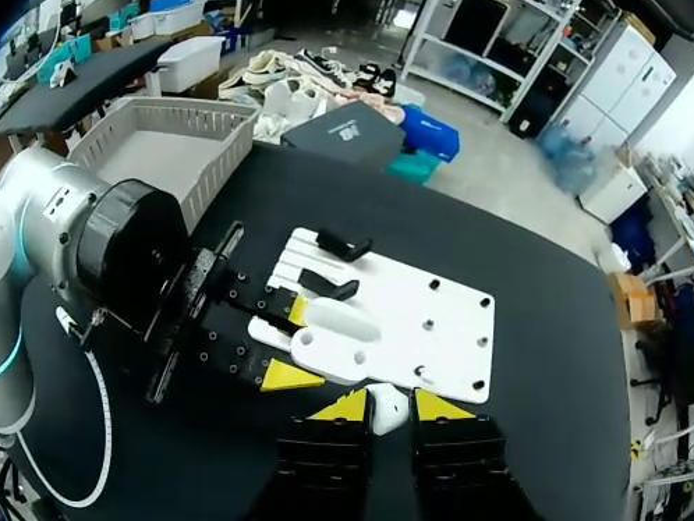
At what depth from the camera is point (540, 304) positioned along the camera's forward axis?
16.10 inches

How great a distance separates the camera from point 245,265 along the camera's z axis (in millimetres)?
364

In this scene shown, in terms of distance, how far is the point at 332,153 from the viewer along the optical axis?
71.4 centimetres

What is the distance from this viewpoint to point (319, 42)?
9.553 ft

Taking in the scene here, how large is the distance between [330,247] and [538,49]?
317.8 cm

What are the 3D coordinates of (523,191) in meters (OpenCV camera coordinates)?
(1.366, -0.575, 1.978)

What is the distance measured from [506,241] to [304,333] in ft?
1.444

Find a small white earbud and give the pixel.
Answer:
(386,415)

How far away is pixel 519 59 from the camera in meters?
2.041

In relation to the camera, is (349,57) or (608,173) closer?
(608,173)

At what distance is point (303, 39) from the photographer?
9.581 feet

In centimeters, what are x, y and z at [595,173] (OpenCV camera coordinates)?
(216.9, -84.9, 184.8)

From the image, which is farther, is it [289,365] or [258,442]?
[258,442]

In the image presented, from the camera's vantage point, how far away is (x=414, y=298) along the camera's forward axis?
0.367 meters

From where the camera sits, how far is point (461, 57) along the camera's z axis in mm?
2363

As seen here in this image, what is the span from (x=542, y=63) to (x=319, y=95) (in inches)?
101.34

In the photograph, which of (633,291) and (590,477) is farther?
(633,291)

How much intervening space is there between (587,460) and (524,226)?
70.85 inches
